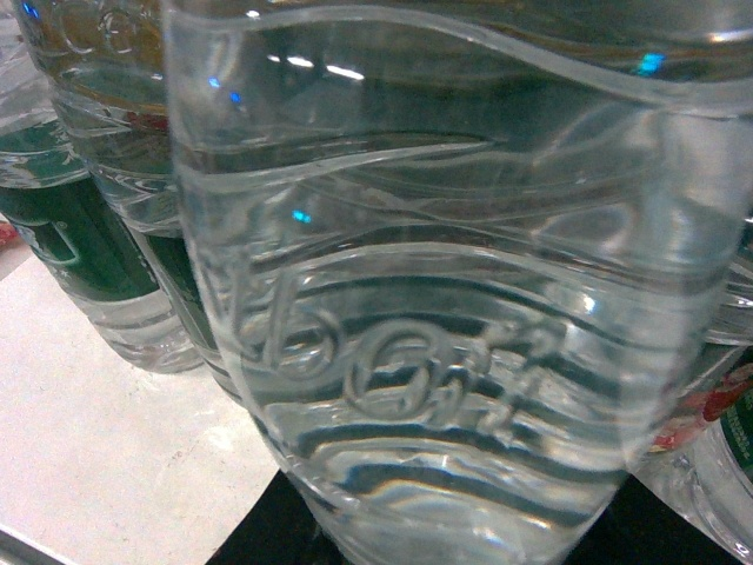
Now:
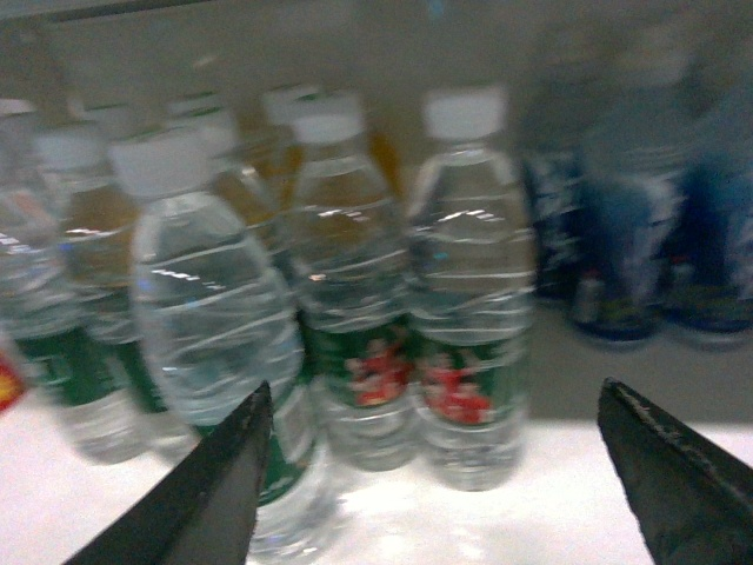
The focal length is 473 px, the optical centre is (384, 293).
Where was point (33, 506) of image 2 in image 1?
[50, 410]
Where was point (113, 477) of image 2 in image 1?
[154, 394]
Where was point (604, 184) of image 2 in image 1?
out of view
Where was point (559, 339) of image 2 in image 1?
out of view
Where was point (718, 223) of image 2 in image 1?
out of view
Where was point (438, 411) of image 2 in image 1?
out of view
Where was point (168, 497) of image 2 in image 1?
on the gripper
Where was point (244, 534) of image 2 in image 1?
on the gripper
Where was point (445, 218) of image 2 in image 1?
out of view
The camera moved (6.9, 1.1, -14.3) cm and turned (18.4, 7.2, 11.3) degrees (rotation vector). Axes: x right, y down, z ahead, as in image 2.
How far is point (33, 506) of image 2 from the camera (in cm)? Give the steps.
In image 1: (50, 410)
Lens distortion: small
With the camera's turn undone = (50, 410) rotated by (-18.4, -7.2, -11.3) degrees = (-69, 715)
Shift in y = 715 − 506 = 209 px
Pixels from centre = 715 − 293 = 422 px
Depth = (focal length × move down − pixels from centre × move ahead) / shift = (473 × 1.1 − 422 × (-14.3)) / 209 = (520.3 − (-6034.6)) / 209 = 6554.9 / 209 = 31.4 cm
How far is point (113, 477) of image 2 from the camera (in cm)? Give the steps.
In image 1: (154, 394)
Lens distortion: small
With the camera's turn undone = (154, 394) rotated by (-18.4, -7.2, -11.3) degrees = (78, 651)
Shift in y = 651 − 477 = 174 px
Pixels from centre = 651 − 293 = 358 px
Depth = (focal length × move down − pixels from centre × move ahead) / shift = (473 × 1.1 − 358 × (-14.3)) / 174 = (520.3 − (-5119.4)) / 174 = 5639.7 / 174 = 32.4 cm
